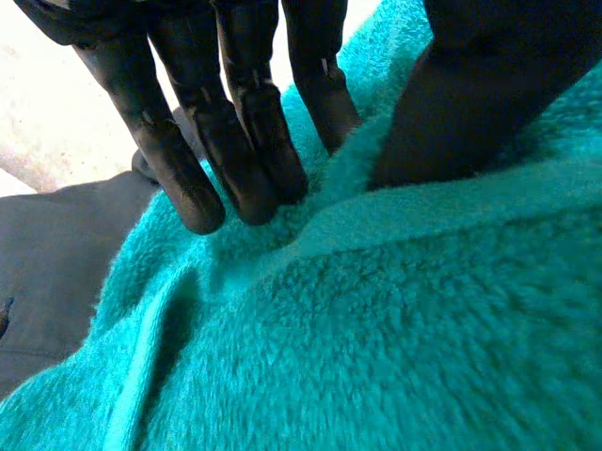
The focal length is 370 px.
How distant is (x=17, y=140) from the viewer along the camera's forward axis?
1.450 ft

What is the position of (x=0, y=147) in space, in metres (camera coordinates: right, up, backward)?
(-0.362, 0.098, -0.440)

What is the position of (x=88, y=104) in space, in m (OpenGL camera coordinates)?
(-0.263, 0.153, -0.452)

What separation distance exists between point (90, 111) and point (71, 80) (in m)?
0.039

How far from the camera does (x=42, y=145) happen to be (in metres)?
0.452

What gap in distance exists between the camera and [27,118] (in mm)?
438

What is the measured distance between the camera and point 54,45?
1.385ft

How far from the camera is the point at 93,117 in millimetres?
458

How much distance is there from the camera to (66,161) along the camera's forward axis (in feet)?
1.525

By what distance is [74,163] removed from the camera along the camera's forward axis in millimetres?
468

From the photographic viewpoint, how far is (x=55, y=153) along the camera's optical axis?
1.504 ft

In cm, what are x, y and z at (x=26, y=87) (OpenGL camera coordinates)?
(-32.2, 16.5, -42.8)

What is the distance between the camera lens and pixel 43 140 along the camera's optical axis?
45.0cm
